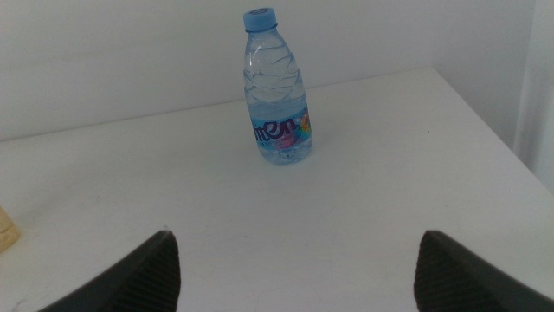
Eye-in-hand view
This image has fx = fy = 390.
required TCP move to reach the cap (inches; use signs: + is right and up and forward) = [-0.9, +2.4, +11.8]
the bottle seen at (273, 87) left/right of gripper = left
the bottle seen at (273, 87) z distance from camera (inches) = 16.0
